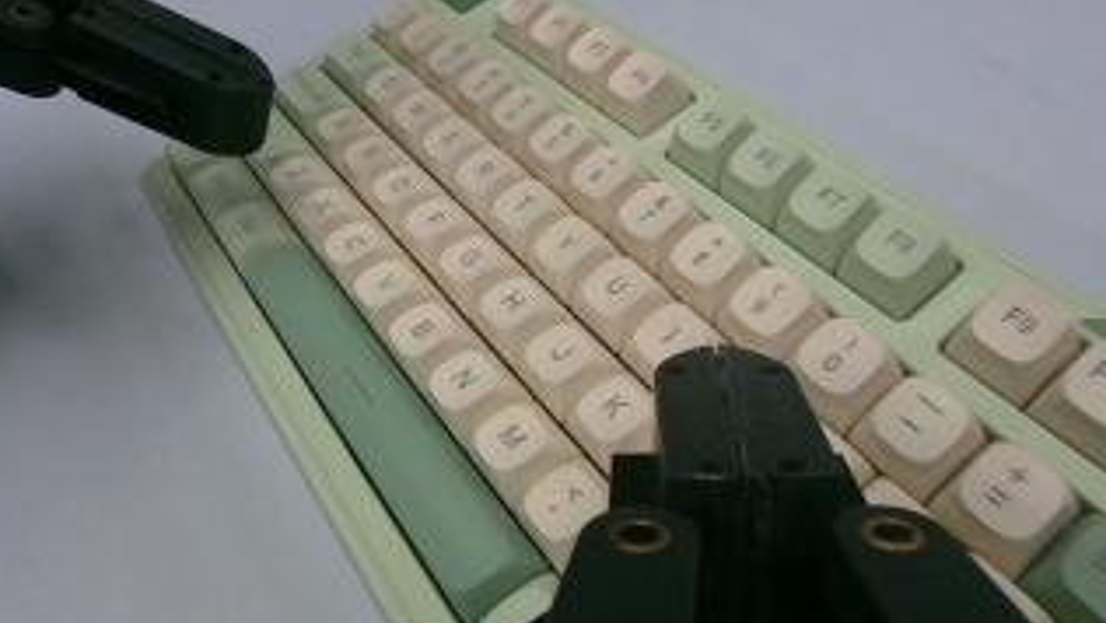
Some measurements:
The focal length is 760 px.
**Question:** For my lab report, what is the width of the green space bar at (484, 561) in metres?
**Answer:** About 0.017 m across.

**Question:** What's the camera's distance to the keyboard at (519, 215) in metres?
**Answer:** It's roughly 0.186 m from the lens.

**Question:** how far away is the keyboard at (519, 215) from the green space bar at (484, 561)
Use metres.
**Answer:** They're about 0.086 m apart.

